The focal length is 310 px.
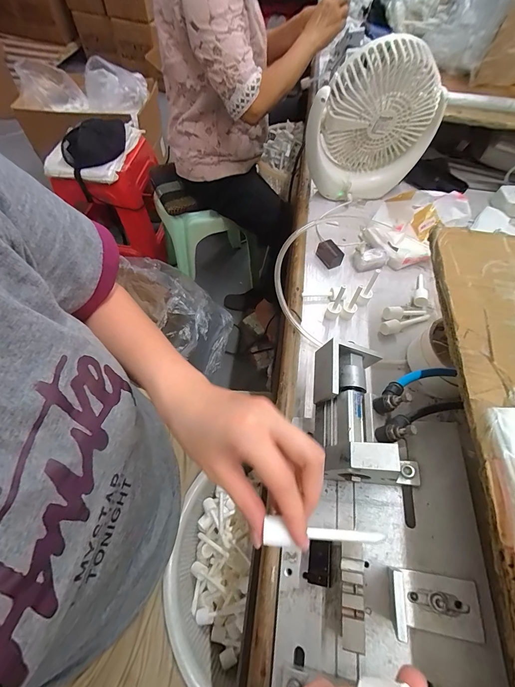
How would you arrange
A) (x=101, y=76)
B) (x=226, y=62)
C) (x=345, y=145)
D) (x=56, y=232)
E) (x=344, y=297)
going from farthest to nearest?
1. (x=101, y=76)
2. (x=226, y=62)
3. (x=345, y=145)
4. (x=344, y=297)
5. (x=56, y=232)

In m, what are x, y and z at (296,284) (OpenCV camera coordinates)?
(0.057, -0.087, 0.454)

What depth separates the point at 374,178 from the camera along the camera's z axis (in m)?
0.55

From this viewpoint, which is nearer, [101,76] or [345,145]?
[345,145]

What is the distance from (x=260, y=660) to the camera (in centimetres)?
25.3

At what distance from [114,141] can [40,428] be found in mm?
1174

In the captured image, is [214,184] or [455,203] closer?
[455,203]

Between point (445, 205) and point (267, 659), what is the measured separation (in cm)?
58.3

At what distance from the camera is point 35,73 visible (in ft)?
3.94

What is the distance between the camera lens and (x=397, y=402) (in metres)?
0.26

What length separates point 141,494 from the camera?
11.55 inches

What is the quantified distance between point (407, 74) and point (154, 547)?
700 mm

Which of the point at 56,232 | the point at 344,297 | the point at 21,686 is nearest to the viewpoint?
the point at 21,686

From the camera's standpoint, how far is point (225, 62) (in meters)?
0.59

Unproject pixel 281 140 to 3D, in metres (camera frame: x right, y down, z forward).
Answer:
(0.073, -0.621, 0.950)

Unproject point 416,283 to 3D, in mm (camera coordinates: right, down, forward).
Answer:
(248, -94, 483)

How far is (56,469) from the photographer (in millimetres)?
188

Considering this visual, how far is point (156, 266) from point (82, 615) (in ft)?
2.53

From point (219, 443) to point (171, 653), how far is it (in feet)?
1.21

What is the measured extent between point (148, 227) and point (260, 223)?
0.59 metres

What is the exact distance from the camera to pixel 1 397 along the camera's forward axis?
173mm

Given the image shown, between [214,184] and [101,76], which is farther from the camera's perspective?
[101,76]

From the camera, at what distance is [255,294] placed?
1314 mm
